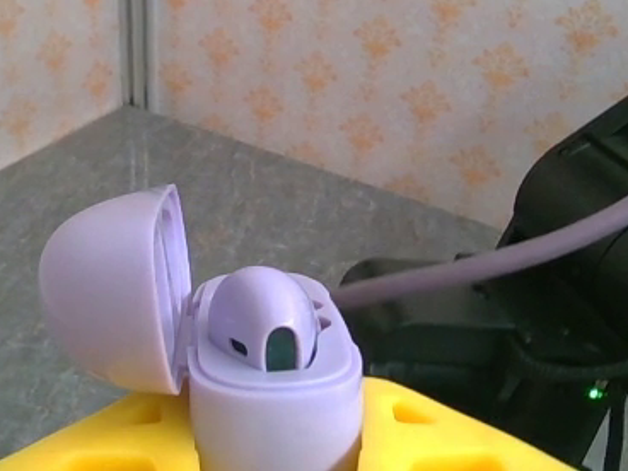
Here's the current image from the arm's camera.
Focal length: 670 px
- Who's farther from the camera here, the lilac charging case at 268,436 or the spot at pixel 401,297?
= spot at pixel 401,297
- Can you tell how far the seated earbud at 263,333 is from the camera (cm)?
= 7.4
- What's the 3D distance the spot at pixel 470,447 to the lilac charging case at 268,436 (cm)?
= 2.2
- Distance of the spot at pixel 574,205 from the lens (cm)?
= 25.1
